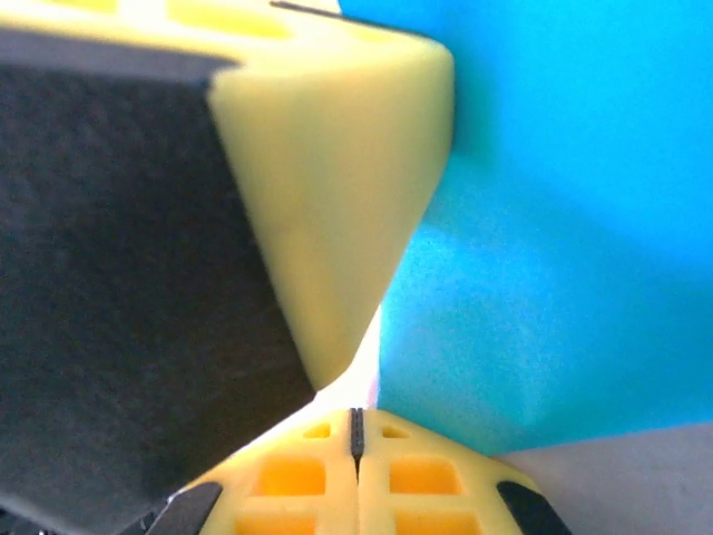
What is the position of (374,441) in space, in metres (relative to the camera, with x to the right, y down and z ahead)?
(0.004, 0.030, 0.075)

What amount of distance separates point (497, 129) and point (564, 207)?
0.50 inches

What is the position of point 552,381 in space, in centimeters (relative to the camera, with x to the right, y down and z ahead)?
(2.6, 1.5, 5.7)

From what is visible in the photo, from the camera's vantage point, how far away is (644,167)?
0.143 ft

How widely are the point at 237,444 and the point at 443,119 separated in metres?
0.046

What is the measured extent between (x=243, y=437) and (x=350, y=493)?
0.021m

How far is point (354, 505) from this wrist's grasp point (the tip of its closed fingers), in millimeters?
35

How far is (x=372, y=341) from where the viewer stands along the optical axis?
0.298 ft

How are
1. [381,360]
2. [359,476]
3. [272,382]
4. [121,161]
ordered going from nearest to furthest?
[121,161] < [272,382] < [359,476] < [381,360]

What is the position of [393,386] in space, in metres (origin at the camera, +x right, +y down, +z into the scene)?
(0.008, 0.023, 0.085)

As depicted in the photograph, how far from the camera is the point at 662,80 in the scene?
41 millimetres

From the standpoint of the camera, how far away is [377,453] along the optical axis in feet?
0.233

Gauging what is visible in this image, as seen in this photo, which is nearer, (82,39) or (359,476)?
(82,39)

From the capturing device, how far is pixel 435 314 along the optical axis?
2.79 inches

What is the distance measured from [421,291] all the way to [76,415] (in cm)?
5.1

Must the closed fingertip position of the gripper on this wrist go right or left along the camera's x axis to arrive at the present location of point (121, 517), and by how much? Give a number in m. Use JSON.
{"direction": "left", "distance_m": 0.027}

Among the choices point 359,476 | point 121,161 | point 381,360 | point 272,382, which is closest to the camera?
point 121,161

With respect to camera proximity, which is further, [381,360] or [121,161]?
[381,360]

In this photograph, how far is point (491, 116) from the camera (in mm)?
54

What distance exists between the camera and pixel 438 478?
7.1 centimetres

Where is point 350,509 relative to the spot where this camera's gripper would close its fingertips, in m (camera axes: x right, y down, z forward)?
(-0.002, -0.004, -0.036)

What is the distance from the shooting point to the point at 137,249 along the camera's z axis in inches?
1.09

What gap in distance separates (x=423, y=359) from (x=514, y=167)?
0.119 feet

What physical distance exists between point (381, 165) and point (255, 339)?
1.9cm

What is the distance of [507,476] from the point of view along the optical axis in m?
0.063

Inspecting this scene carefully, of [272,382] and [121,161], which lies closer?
[121,161]
